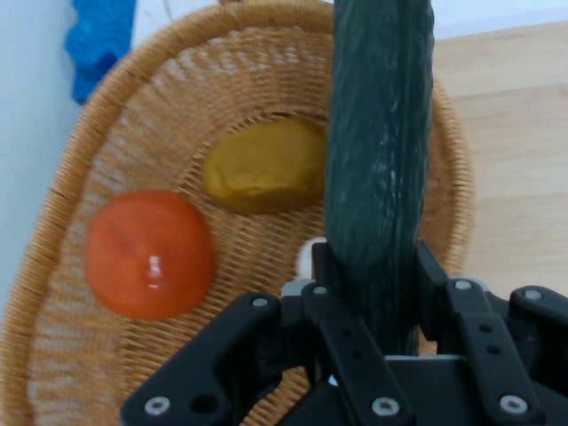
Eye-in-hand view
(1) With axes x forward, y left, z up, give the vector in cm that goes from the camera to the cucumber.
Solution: (17.2, -3.0, 1.4)
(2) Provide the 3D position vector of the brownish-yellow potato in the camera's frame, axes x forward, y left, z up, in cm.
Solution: (32.4, 1.1, 2.8)
